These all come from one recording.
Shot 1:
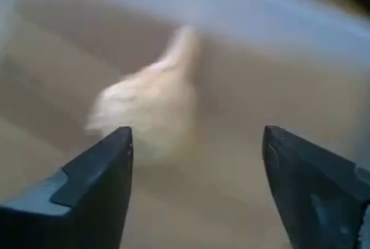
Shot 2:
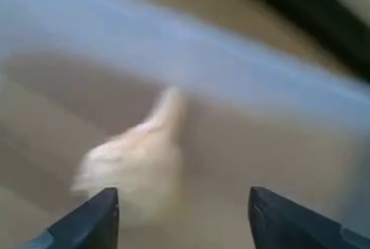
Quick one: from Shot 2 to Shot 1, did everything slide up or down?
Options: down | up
up

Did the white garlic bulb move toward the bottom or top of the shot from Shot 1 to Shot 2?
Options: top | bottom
bottom

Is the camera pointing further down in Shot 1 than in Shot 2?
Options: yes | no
yes

